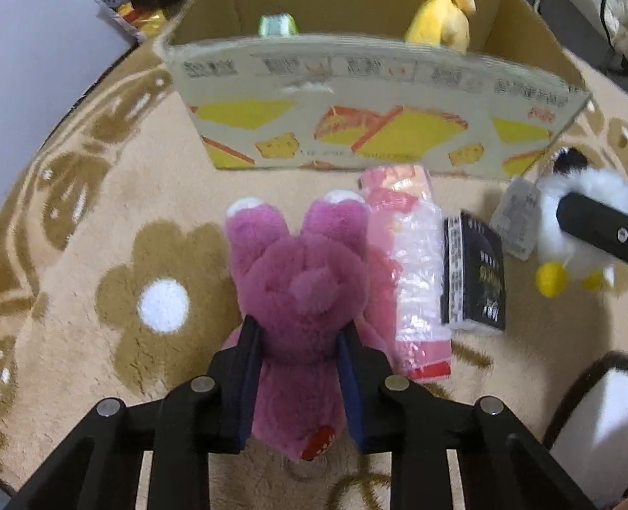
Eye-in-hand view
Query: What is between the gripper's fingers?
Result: A pink plush toy is between the gripper's fingers.
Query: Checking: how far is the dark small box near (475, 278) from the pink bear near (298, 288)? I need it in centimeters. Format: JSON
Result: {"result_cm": 10.3}
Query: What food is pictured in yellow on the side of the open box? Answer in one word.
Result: Cheese
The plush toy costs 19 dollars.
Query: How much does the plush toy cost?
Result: 19 dollars
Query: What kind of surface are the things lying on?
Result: They are lying on a soft tan fabric, like a blanket, with brown decorations.
